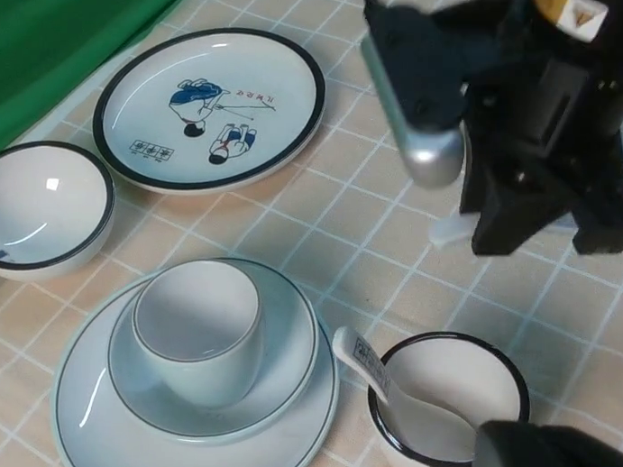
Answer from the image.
[request] the depth at pixel (22,155), in centimetres? Answer in JSON.
[reply] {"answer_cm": 58.2}
[request] Estimate the camera's range to pixel (167,50). Use centimetres. Answer in JSON.
[reply] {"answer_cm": 70.8}
[request] distance from camera to pixel (527,46), in centimetres? Answer in JSON.
[reply] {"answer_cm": 35.2}
[request] Distance of pixel (420,35) from the lens, in centimetres? Answer in JSON.
[reply] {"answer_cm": 36.1}
[request] Find the distance between pixel (616,441) and the camera. Use centimetres. Answer in JSON.
[reply] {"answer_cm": 47.4}
